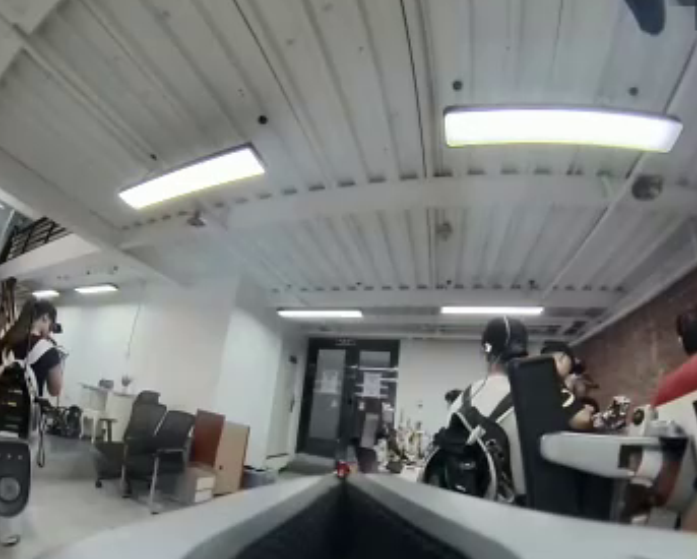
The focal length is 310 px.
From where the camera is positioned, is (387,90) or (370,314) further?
(370,314)

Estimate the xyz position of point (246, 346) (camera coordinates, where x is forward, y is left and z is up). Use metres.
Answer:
(3.981, 1.393, -0.901)

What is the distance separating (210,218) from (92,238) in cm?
162.8

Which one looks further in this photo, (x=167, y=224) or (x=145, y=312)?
(x=145, y=312)

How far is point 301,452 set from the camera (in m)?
3.87

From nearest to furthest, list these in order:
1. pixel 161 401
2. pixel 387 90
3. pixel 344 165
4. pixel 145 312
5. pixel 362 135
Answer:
1. pixel 387 90
2. pixel 362 135
3. pixel 344 165
4. pixel 161 401
5. pixel 145 312

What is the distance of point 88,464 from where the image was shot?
92.45 inches

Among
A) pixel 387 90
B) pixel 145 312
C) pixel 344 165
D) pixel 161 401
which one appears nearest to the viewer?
pixel 387 90

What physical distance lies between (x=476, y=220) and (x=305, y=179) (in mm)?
1490

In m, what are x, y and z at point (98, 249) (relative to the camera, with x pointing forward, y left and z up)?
(3.207, 3.106, 0.487)

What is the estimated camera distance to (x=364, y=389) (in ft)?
13.46

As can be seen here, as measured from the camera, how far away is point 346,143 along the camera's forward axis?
6.680 feet

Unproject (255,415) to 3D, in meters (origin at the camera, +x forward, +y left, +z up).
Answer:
(3.981, 1.342, -1.937)

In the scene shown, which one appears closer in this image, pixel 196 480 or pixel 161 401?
pixel 196 480

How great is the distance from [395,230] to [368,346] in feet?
6.37

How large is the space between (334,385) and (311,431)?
0.76m

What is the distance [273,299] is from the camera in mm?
4556

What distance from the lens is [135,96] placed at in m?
1.64

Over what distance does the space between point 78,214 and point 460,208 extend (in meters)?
3.75

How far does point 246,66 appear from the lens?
5.013 ft

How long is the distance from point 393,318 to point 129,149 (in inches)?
137.15

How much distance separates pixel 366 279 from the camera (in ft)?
12.98

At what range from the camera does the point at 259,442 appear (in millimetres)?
4009
